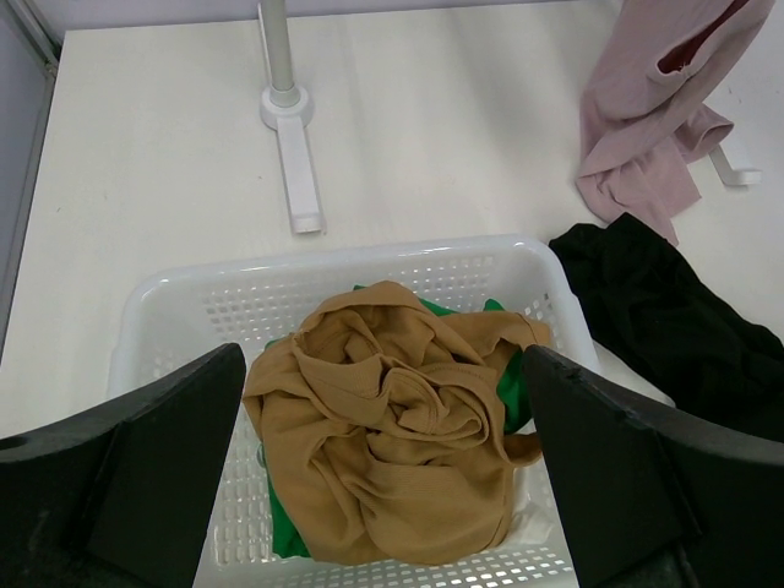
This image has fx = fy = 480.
Prompt: How far does the arm still need to advance before the fingertips are even with the black garment at [649, 309]? Round it.
Response: The approach depth from the fingertips to the black garment at [649, 309] is about 20cm.

Prompt: How far does the arm still need to advance before the fingertips are even with the tan garment at [374, 407]? Round it.
Response: The approach depth from the fingertips to the tan garment at [374, 407] is about 6cm.

Prompt: How far does the arm still need to advance before the fingertips are even with the white basket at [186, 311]? Round it.
Response: The approach depth from the fingertips to the white basket is about 16cm.

Prompt: How far does the arm still need to advance before the fingertips are even with the green fabric at [512, 392]? Round it.
Response: The approach depth from the fingertips to the green fabric at [512, 392] is about 10cm.

Prompt: how far left or right do the fingers have to go to be in line with the white basket
Round it.
Response: The side-to-side move that centers the gripper on the white basket is 17cm left.

Prompt: Is the green fabric at [512, 392] left or right of the gripper, and by how much? Round it.
Response: Laterally, the green fabric at [512, 392] lies away from the gripper tips by 9cm right.

Prompt: Whether the black garment at [649, 309] is to the gripper's right.
Response: yep

